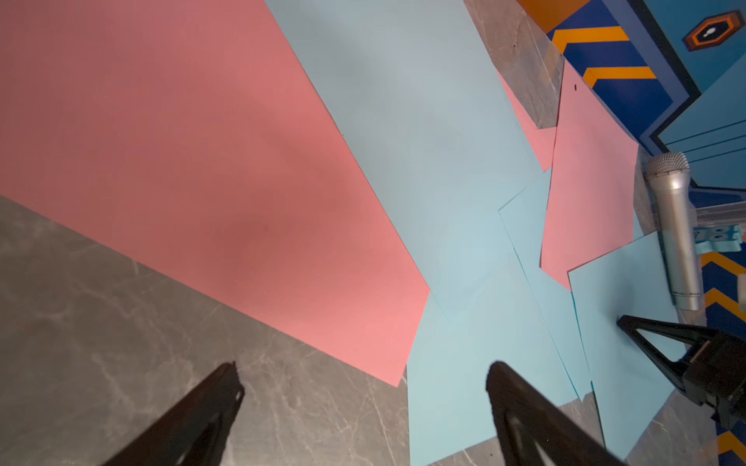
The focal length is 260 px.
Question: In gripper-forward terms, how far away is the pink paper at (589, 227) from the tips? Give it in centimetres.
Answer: about 23.6 centimetres

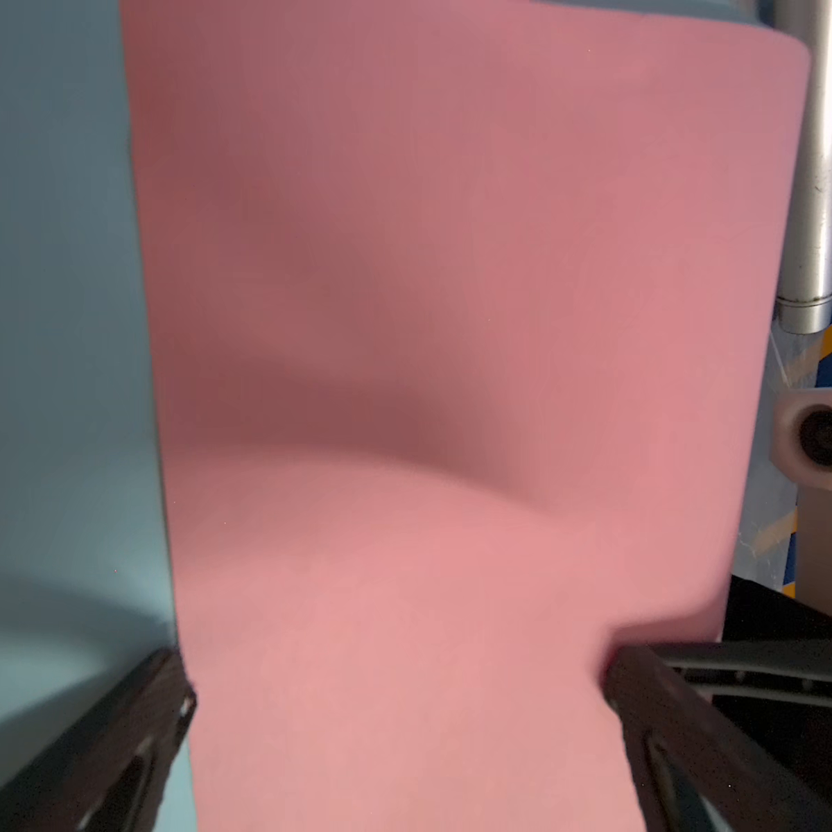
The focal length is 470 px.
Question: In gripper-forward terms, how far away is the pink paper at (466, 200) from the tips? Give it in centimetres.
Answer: about 3.6 centimetres

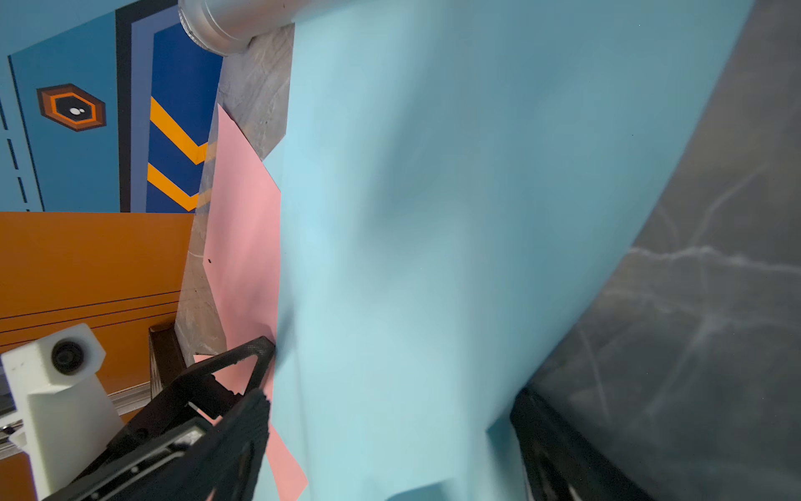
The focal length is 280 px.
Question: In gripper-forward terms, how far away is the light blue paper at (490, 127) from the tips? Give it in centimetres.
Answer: about 4.5 centimetres

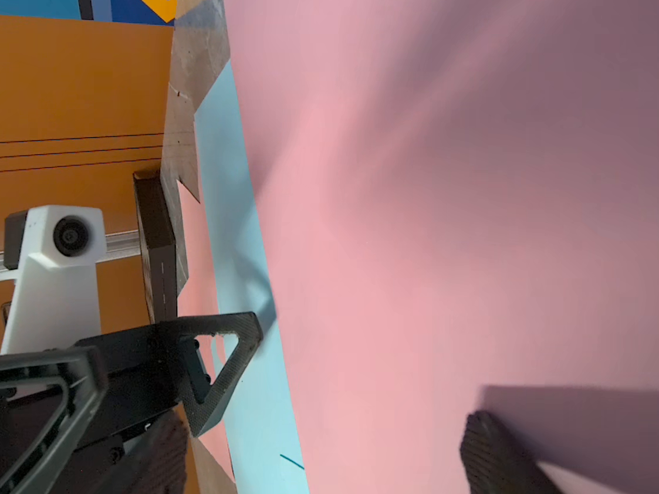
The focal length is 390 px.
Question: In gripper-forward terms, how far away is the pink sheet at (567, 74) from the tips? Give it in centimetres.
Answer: about 1.0 centimetres

